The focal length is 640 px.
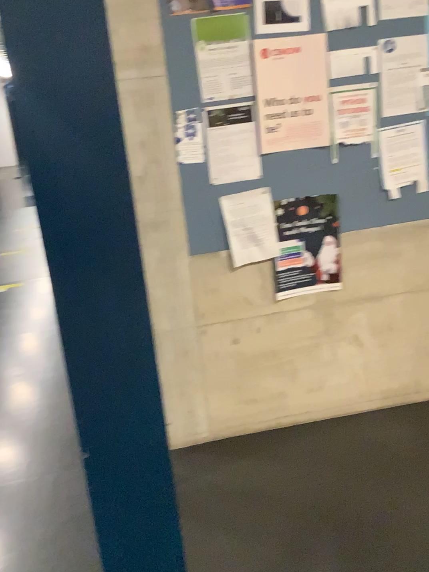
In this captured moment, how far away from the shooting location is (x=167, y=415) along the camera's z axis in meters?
2.81

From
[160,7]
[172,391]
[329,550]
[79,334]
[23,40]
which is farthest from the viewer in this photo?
[172,391]

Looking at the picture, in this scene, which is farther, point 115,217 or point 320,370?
point 320,370

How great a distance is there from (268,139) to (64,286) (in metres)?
1.62

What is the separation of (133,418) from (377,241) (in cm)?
182

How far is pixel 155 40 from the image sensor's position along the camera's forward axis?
236 centimetres

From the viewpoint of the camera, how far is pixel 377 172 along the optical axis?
2.65 metres

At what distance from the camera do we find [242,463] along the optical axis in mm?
2619

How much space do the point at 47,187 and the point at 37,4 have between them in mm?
274

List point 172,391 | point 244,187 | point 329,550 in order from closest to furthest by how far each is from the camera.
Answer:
1. point 329,550
2. point 244,187
3. point 172,391

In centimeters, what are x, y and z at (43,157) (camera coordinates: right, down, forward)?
(-27, -21, 103)

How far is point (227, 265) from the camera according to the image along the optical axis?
2.64m

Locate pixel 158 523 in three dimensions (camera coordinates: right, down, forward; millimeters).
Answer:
(-110, 463, 1244)

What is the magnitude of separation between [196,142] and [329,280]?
2.65 feet

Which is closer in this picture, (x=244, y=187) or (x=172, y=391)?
(x=244, y=187)

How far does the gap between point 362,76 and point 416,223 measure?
0.66m

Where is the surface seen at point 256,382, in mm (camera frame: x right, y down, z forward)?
(188, 426, 2813)

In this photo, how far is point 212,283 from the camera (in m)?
2.65

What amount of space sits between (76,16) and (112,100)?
133mm

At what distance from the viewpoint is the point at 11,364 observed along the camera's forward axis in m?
3.94

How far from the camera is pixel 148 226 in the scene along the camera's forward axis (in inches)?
98.9

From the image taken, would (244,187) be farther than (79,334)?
Yes

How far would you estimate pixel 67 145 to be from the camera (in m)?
1.03
